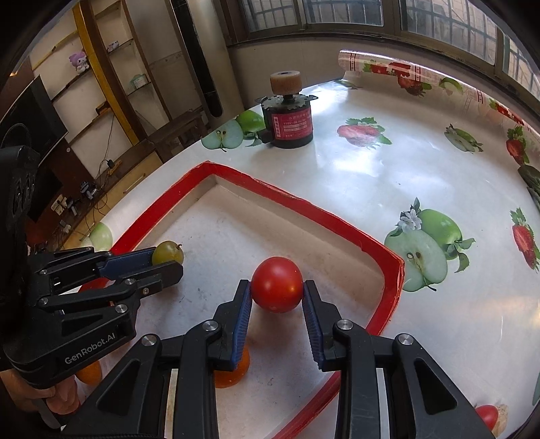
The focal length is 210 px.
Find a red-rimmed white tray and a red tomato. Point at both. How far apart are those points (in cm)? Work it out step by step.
Red-rimmed white tray: at (229, 220), depth ~ 18.4 cm
Red tomato: at (276, 282), depth ~ 11.0 cm
Offset in the image plane ~ 5.6 cm
Depth offset = 18.4 - 11.0 = 7.4 cm
Distance = sqrt(offset in the image plane**2 + depth offset**2) = sqrt(5.6**2 + 7.4**2) = 9.3 cm
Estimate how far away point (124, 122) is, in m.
1.25
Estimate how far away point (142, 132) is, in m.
1.43
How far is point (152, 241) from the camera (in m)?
0.19
